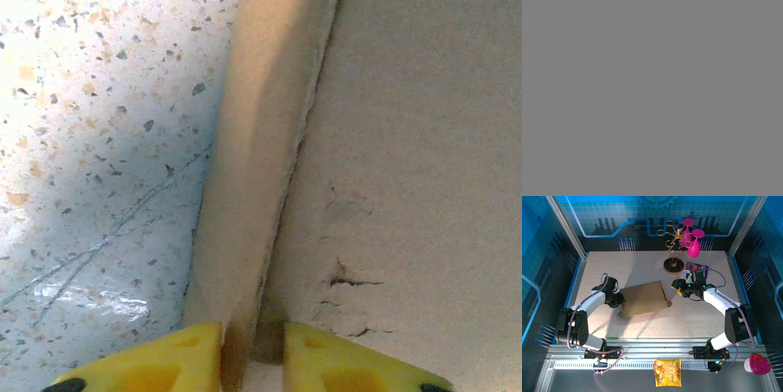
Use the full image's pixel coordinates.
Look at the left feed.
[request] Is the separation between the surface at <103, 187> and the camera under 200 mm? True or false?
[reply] true
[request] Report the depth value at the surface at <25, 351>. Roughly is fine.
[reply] 120 mm from the camera.
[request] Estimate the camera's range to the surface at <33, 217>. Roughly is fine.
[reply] It's about 109 mm away.
